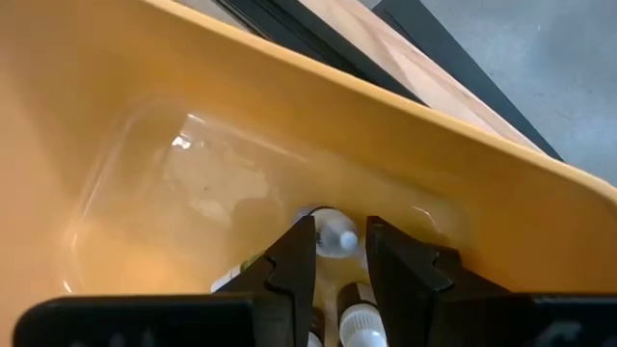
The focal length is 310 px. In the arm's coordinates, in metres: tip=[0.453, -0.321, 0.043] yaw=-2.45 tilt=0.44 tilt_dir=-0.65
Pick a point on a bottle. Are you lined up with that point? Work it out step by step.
Bottle: at (361, 327)
Spot straight below the gripper: (344, 222)
Error right in the image ≈ 0.006 m
Error up in the image ≈ -0.037 m
Image right, in the arm's axes = (cos(yaw), sin(yaw)) = (cos(-2.45), sin(-2.45)) = (-0.770, -0.638)
Image up, in the arm's axes = (-sin(yaw), cos(yaw)) = (0.638, -0.770)
Move = error right × image right + error up × image up = 0.006 × (-0.770, -0.638) + (-0.037) × (0.638, -0.770) = (-0.028, 0.025) m
New position = tip + move = (0.453, -0.321) + (-0.028, 0.025) = (0.425, -0.296) m
Length of the move = √((-0.028)² + 0.025²) = 0.038 m
Lined up (within 0.02 m)? 0.038 ≥ 0.02, so no
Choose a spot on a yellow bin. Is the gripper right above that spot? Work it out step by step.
Yellow bin: at (183, 131)
Spot straight below the gripper: (344, 222)
Error right in the image ≈ -0.076 m
Error up in the image ≈ 0.041 m
Image right, in the arm's axes = (cos(yaw), sin(yaw)) = (cos(-2.45), sin(-2.45)) = (-0.770, -0.638)
Image up, in the arm's axes = (-sin(yaw), cos(yaw)) = (0.638, -0.770)
Move = error right × image right + error up × image up = -0.076 × (-0.770, -0.638) + 0.041 × (0.638, -0.770) = (0.085, 0.017) m
New position = tip + move = (0.453, -0.321) + (0.085, 0.017) = (0.538, -0.304) m
Length of the move = √(0.085² + 0.017²) = 0.087 m
Lined up (within 0.02 m)? 0.087 ≥ 0.02, so no
